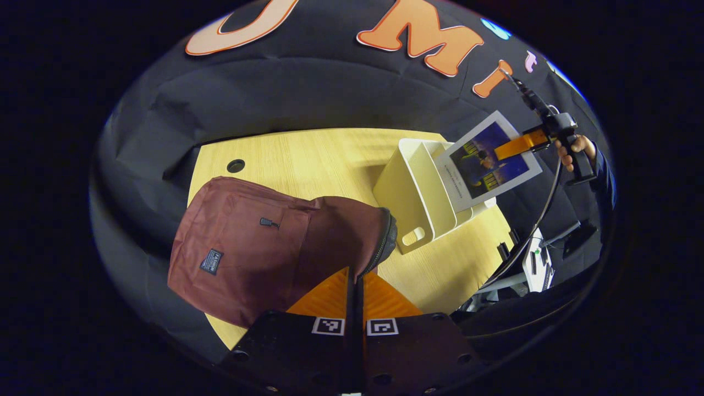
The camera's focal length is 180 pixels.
nearest to cam (the schoolbag at column 258, row 242|the point at column 482, row 280): the schoolbag at column 258, row 242
farther of the point at column 481, row 239 and the point at column 242, row 176: the point at column 481, row 239
the point at column 311, row 238 camera distance: 316 millimeters
lens-to-point at column 268, row 134 distance: 528 millimeters
dist the point at column 268, row 134 to the point at column 242, row 176: 216 millimeters
the schoolbag at column 258, row 242 / the point at column 216, row 172 distance: 311 millimeters
the point at column 458, row 171–the point at column 482, row 280 distance: 457 millimeters
